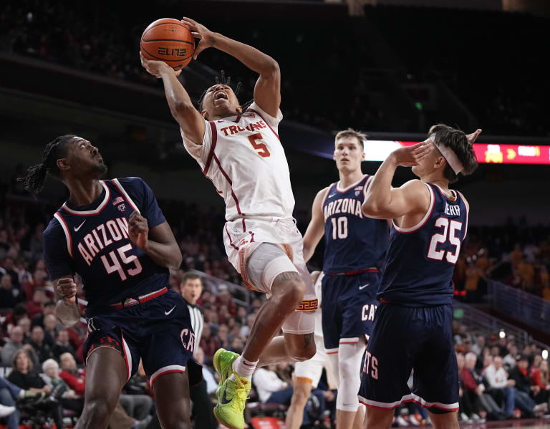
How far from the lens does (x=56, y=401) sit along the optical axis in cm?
898

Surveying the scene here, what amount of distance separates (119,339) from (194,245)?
537 inches

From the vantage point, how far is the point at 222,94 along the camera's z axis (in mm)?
5320

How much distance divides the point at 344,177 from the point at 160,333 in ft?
9.44

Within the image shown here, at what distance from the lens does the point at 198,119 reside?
15.9 ft

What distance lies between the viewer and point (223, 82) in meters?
5.64

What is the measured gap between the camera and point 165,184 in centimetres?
2281

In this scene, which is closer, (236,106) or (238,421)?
(238,421)

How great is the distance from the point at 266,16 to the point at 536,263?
515 inches

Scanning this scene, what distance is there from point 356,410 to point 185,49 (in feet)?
10.7

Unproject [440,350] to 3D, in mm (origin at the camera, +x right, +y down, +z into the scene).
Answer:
(1039, 857, 4562)

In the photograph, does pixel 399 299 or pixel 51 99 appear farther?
pixel 51 99

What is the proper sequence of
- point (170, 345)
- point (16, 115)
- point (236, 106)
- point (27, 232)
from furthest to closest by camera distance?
point (16, 115) > point (27, 232) > point (236, 106) > point (170, 345)

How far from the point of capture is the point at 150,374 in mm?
4379

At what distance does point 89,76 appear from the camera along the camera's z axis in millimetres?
16406

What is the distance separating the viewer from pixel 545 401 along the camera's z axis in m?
13.8

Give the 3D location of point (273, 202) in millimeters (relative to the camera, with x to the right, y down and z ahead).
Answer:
(-12, -83, 4914)

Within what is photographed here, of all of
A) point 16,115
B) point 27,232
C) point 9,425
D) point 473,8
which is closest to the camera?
point 9,425

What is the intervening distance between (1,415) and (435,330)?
598cm

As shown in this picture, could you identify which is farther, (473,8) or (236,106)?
(473,8)

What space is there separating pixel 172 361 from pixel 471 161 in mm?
2288

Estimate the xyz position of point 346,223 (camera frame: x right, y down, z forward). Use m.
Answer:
(0.65, 0.08, 6.56)

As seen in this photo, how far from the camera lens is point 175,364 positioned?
4309mm
